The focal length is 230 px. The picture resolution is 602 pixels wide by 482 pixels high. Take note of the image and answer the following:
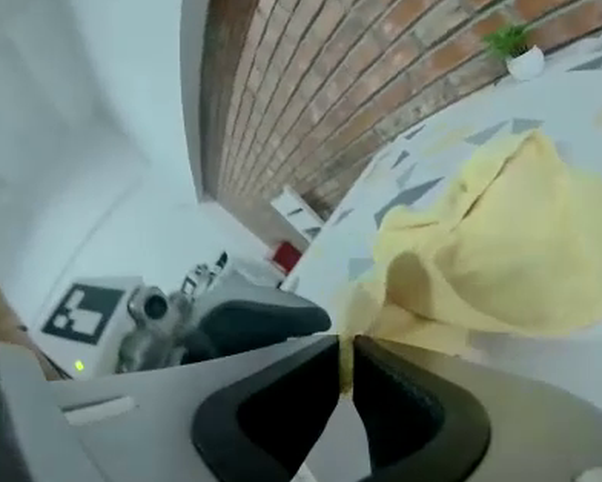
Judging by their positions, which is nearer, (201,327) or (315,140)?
(201,327)

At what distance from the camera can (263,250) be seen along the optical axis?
2.579 meters

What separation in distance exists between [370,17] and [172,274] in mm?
2603

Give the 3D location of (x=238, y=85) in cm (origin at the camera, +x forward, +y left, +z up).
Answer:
(77.1, 25.6, 57.4)

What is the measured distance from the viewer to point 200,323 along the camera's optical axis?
0.167 metres

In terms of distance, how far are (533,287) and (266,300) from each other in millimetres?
178

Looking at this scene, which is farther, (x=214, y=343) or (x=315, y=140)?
(x=315, y=140)

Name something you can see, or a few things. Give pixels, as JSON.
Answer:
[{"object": "towel", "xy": [533, 238]}]

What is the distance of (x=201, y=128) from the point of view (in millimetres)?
1270

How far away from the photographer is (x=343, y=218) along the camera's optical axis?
0.462 meters

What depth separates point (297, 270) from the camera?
0.471 metres

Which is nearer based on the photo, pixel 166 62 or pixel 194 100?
pixel 166 62

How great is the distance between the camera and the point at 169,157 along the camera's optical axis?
1705 millimetres

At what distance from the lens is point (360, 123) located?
58.2 cm

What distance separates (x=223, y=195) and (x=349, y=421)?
2.210 metres

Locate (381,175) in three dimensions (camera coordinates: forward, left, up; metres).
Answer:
(0.445, -0.164, 0.136)

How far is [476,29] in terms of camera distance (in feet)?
0.749

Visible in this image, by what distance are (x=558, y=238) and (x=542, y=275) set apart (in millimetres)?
29
